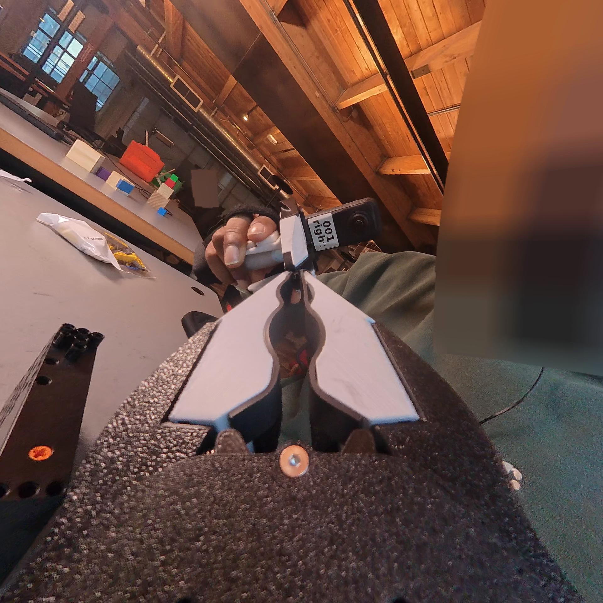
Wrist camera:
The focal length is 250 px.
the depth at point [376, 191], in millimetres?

4608

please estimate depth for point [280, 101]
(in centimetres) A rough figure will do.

363

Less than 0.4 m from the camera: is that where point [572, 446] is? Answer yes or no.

Yes

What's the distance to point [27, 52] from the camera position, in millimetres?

3495

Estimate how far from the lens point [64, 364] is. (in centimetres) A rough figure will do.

15

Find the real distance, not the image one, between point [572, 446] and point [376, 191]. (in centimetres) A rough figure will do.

505

